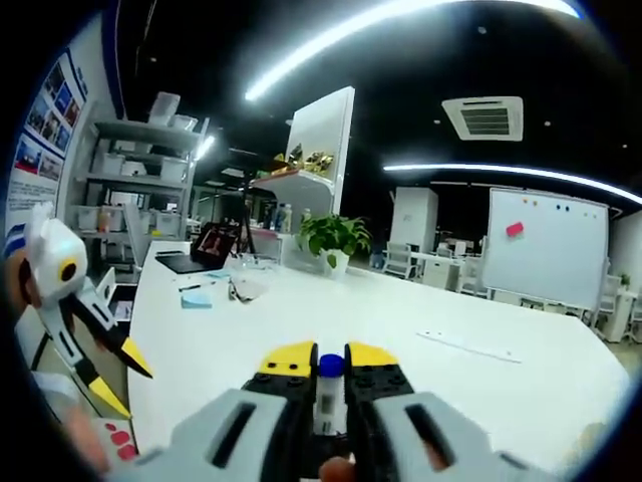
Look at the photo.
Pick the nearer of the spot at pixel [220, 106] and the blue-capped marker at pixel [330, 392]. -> The blue-capped marker at pixel [330, 392].
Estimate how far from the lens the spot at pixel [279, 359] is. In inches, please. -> Approximately 3 in.
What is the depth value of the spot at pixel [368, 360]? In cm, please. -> Approximately 9 cm.
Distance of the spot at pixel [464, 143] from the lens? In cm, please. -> Approximately 255 cm.
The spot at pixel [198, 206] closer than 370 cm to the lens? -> No.
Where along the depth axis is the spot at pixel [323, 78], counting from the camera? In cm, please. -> Approximately 197 cm.
